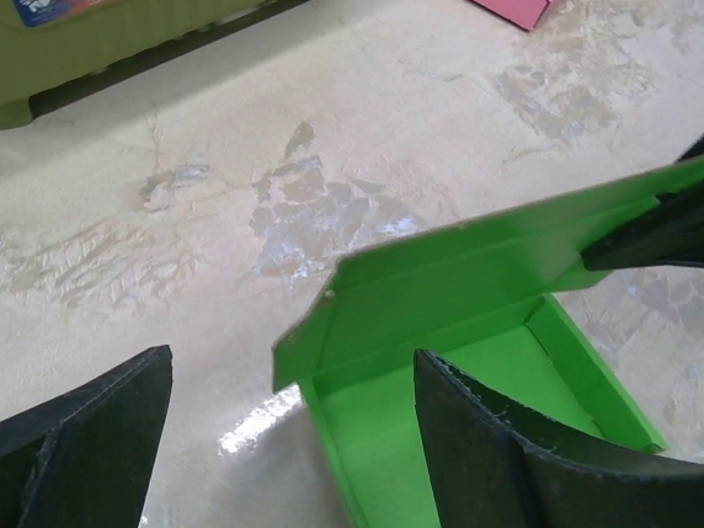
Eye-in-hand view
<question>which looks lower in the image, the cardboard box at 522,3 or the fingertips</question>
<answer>The fingertips.</answer>
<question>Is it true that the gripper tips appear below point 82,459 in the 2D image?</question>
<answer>No.</answer>
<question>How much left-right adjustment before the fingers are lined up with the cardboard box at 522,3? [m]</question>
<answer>Right: 0.173 m.</answer>
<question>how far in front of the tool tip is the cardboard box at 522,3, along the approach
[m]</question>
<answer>0.334 m.</answer>
